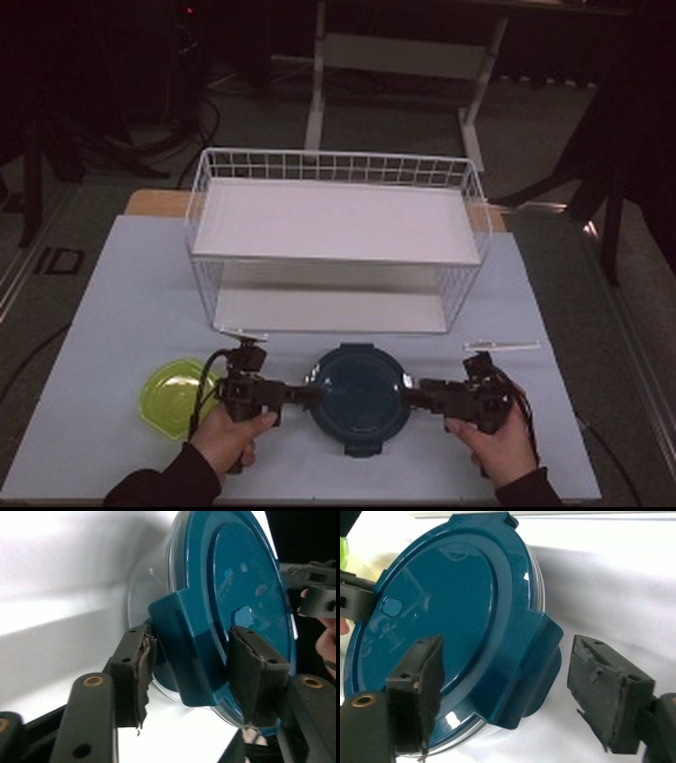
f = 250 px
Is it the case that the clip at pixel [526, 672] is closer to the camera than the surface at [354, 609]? yep
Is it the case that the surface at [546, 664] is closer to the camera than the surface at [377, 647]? yep
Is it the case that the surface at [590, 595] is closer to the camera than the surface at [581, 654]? nope
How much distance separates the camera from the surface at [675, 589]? roughly 6.0 inches
